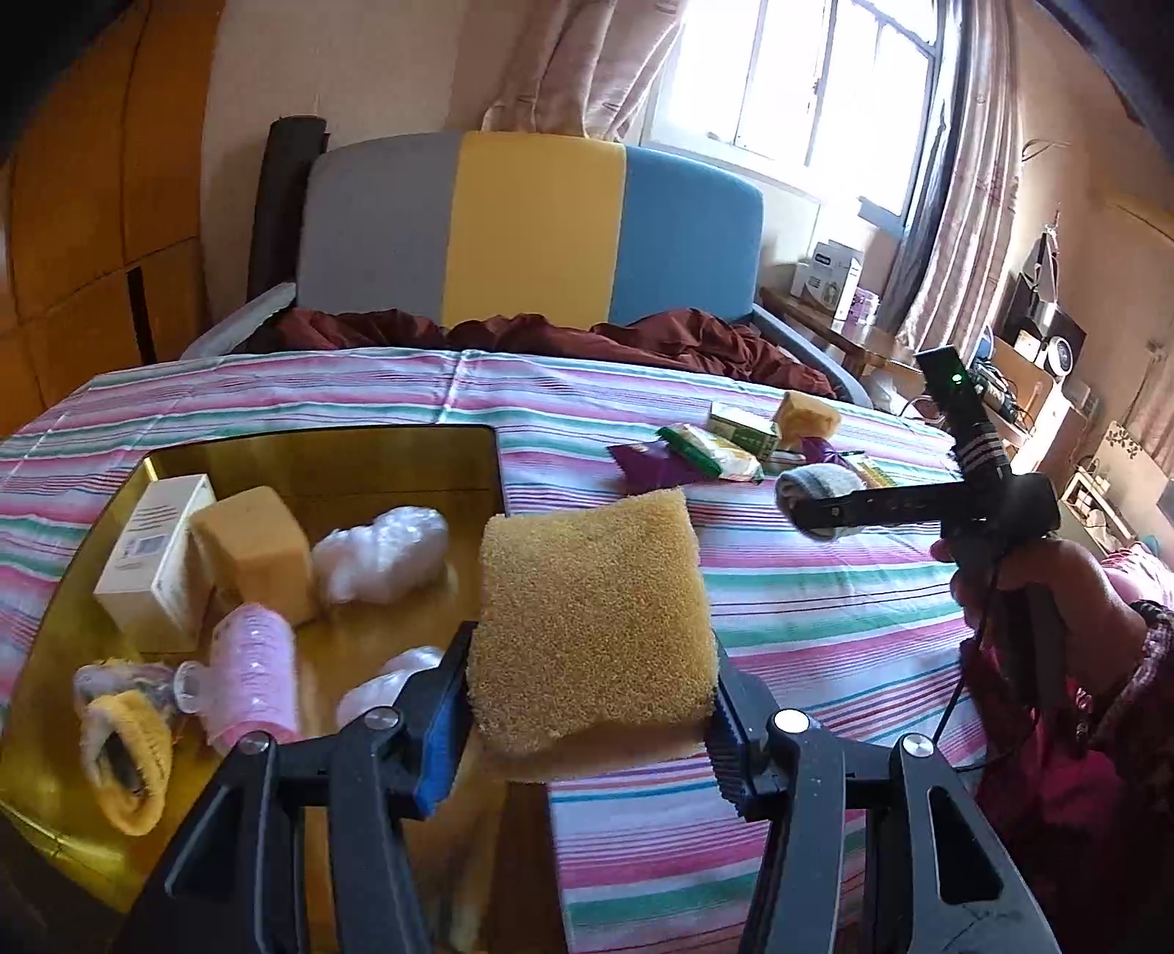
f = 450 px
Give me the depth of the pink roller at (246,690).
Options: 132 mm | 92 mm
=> 132 mm
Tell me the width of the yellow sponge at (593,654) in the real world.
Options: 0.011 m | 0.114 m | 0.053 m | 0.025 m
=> 0.053 m
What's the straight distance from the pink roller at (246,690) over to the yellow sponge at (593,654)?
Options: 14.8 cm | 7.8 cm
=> 14.8 cm
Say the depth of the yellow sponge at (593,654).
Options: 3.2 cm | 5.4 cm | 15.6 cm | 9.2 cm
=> 9.2 cm
